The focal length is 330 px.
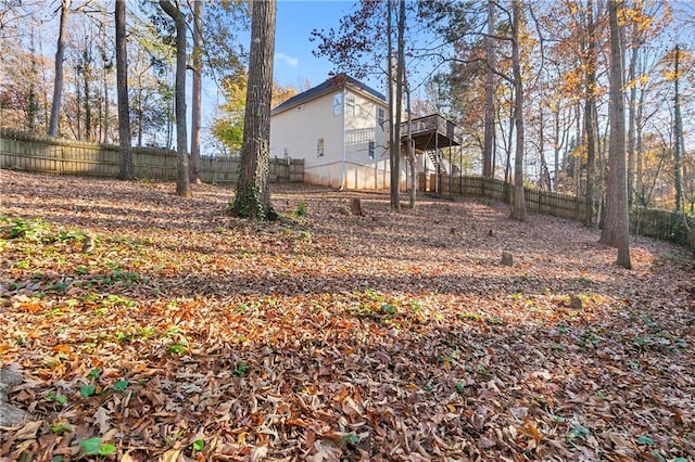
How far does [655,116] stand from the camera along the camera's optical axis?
16.2 meters

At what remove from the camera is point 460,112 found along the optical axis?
2080 cm

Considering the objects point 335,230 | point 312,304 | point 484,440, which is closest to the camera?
point 484,440

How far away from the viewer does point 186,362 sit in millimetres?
2293

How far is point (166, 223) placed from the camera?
558cm

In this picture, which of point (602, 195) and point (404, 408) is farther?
point (602, 195)

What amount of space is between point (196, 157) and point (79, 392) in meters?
12.1

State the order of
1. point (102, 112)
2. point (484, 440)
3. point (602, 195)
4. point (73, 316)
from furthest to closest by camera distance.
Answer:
point (102, 112), point (602, 195), point (73, 316), point (484, 440)

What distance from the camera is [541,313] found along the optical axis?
434cm

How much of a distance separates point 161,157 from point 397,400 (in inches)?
558

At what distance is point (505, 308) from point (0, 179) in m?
10.4

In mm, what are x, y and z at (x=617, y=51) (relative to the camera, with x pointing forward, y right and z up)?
(7227, 5859, 3902)

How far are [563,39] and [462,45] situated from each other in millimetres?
3731

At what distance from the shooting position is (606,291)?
5582 mm

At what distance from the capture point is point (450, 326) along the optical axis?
350 centimetres

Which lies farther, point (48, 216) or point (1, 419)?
point (48, 216)

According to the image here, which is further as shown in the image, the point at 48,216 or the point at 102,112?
the point at 102,112

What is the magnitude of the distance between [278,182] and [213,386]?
1619 centimetres

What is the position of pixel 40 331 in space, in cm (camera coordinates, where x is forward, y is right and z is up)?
(234, -216, -71)

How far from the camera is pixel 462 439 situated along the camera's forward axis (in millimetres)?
2068

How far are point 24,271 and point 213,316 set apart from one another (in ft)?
6.28

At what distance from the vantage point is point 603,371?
316 centimetres

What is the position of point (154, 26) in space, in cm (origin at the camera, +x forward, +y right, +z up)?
(994, -576, 611)
